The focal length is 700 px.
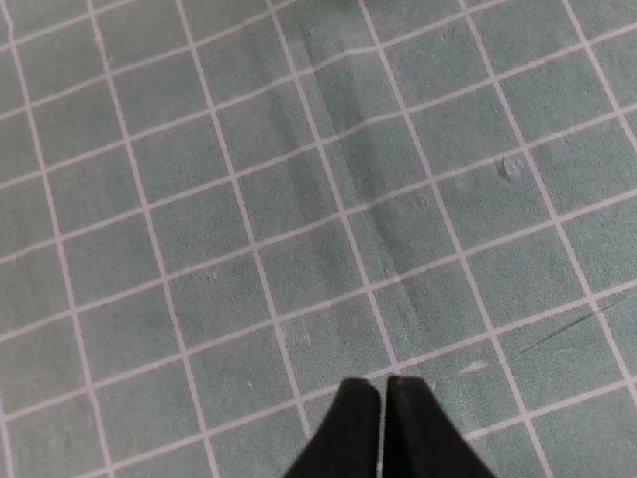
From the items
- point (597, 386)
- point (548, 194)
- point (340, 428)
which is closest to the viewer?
point (340, 428)

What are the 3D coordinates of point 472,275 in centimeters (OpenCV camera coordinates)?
(7.2, 1.7, 32.3)

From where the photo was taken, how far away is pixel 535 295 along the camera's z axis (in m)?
0.316

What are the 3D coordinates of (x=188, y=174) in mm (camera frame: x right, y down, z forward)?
(-66, -33, 364)

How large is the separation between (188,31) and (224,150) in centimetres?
7.3

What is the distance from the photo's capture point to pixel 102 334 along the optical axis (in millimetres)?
350

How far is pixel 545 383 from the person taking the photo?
1.002 feet

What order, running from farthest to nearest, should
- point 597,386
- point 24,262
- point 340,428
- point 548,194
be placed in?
1. point 24,262
2. point 548,194
3. point 597,386
4. point 340,428

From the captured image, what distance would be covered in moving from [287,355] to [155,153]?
0.128 metres

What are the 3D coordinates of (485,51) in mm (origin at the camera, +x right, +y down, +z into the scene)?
(84, -95, 351)

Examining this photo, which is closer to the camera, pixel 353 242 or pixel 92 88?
pixel 353 242

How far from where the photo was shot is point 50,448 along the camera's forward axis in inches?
13.36

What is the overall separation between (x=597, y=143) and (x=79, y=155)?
0.861 feet

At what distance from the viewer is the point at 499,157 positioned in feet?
1.100

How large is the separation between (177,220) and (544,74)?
19.7 cm

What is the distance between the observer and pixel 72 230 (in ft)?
1.208

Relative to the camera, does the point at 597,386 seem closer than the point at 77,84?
Yes

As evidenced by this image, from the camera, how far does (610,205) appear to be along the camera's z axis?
320 mm

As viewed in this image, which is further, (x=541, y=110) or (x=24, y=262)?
(x=24, y=262)

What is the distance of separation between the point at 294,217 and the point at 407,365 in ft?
0.300

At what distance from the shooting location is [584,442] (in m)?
0.296

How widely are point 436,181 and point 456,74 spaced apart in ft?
0.187

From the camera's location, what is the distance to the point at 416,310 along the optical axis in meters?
0.324
